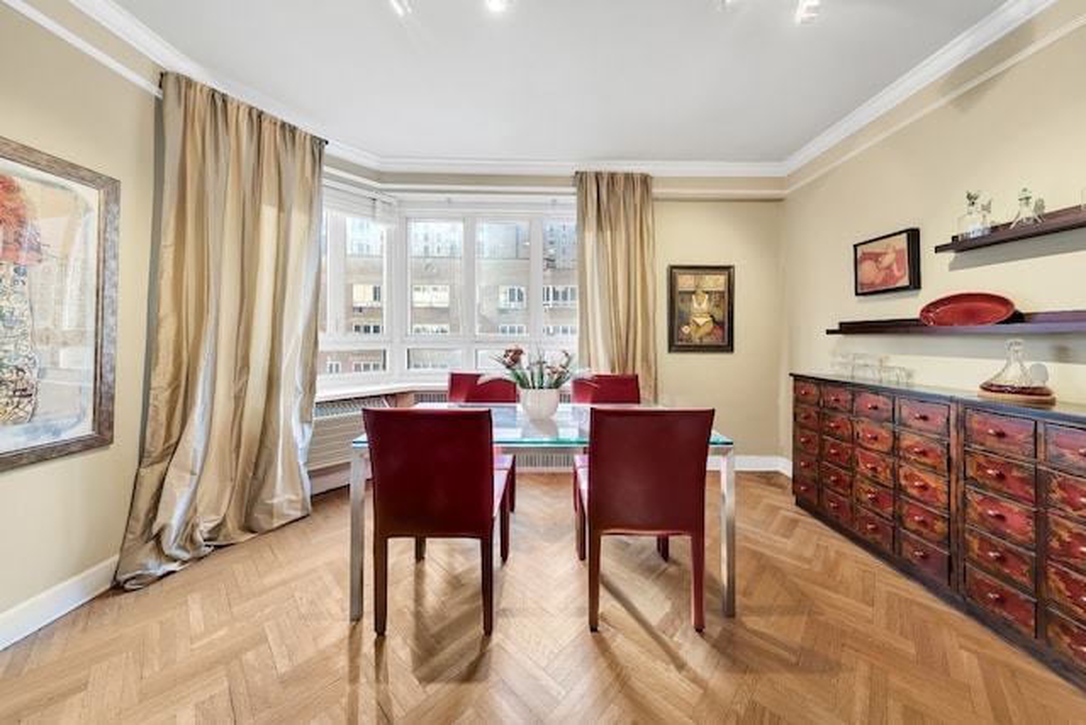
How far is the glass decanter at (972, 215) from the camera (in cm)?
203.4
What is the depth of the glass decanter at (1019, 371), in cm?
175.1
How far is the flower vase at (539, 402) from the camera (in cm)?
216.4
